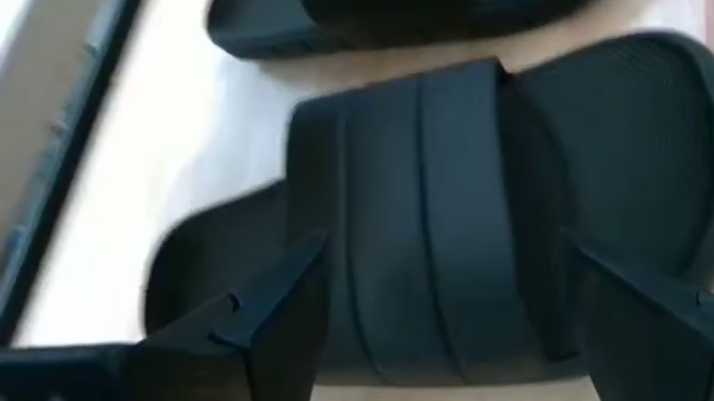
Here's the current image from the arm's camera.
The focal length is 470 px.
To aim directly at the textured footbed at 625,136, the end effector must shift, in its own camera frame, up.
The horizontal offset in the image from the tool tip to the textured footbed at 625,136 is 6 cm right.
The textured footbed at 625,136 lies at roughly 14 cm from the camera.
